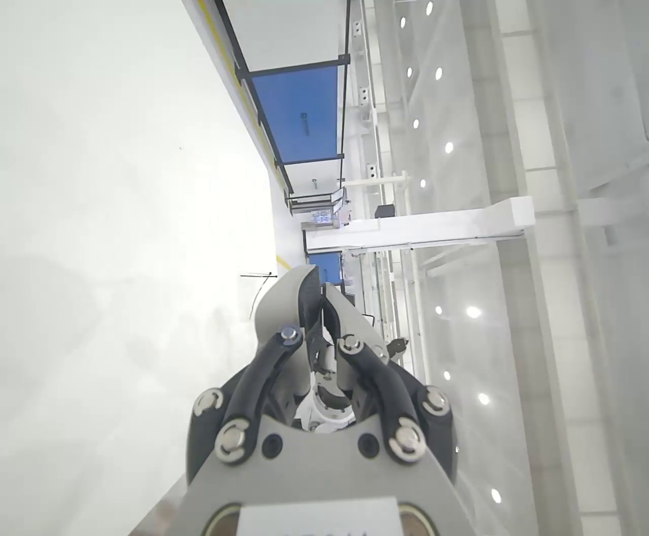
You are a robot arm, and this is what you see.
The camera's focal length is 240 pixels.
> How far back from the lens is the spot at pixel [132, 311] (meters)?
Around 0.19m
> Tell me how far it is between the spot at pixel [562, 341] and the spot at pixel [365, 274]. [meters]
Around 3.51m
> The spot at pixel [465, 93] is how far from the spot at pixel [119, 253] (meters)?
Around 5.18m
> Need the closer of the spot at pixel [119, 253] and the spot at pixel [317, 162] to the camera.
The spot at pixel [119, 253]
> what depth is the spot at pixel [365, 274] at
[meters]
Around 5.45m
